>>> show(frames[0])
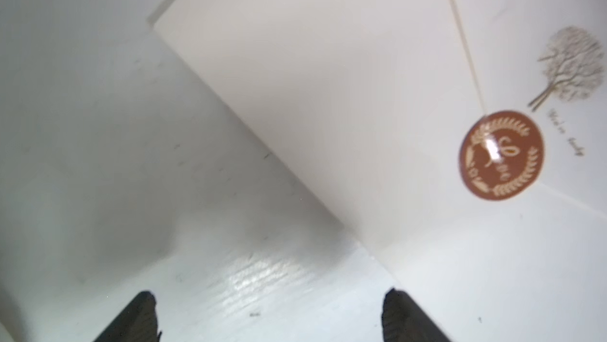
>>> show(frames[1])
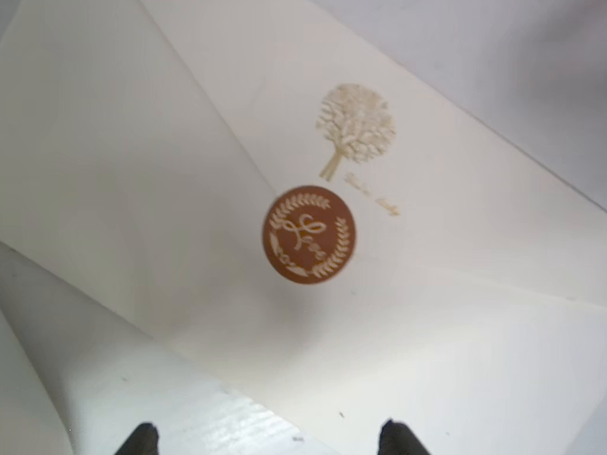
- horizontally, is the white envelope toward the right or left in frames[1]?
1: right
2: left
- 2
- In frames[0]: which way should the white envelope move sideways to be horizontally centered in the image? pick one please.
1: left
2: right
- 1
